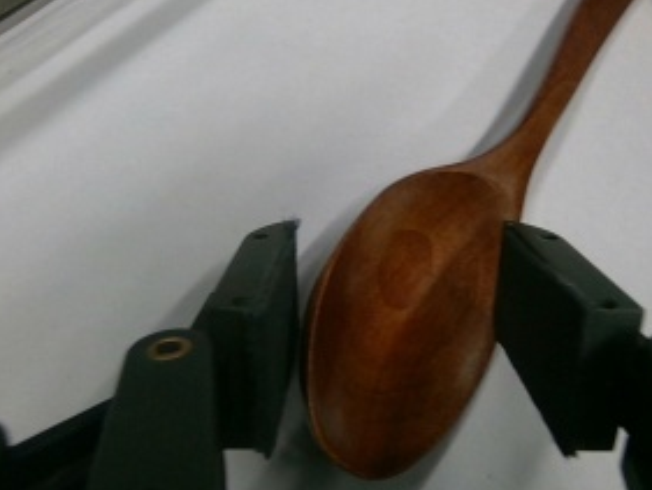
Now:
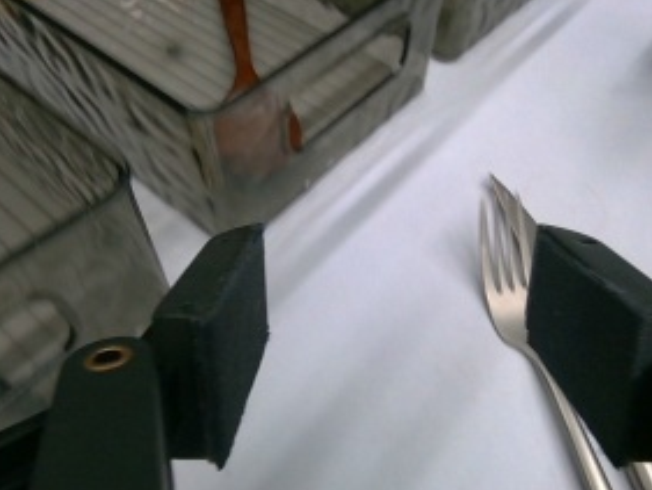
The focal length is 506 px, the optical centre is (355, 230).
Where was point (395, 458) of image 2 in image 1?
[492, 13]
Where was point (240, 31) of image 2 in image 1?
out of view
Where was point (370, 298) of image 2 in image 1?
out of view
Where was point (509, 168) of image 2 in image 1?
out of view
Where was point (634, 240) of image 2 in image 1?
out of view
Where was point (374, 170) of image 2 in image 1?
out of view
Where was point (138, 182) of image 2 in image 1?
out of view
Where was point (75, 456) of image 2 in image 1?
on the gripper
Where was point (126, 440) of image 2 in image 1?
on the gripper
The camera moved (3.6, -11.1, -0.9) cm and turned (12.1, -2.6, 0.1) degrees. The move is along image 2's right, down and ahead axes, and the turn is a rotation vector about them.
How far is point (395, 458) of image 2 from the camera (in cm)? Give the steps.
In image 1: (492, 13)
Lens distortion: small
Without the rotation = (492, 13) rotated by (-12.1, 2.6, -0.1) degrees = (507, 128)
Shift in y = 128 − 458 = -330 px
Pixels from centre = 128 − 230 = -102 px
Depth = (focal length × move down − pixels from centre × move ahead) ÷ shift = (506 × (-11.1) − (-102) × (-0.9)) ÷ (-330) = (-5616.6 − 91.8) ÷ (-330) = -5708.4 ÷ (-330) = 17.3 cm
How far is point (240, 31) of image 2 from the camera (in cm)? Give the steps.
In image 1: out of view, so can't triangulate
Depth by eye ≈ 29.5 cm
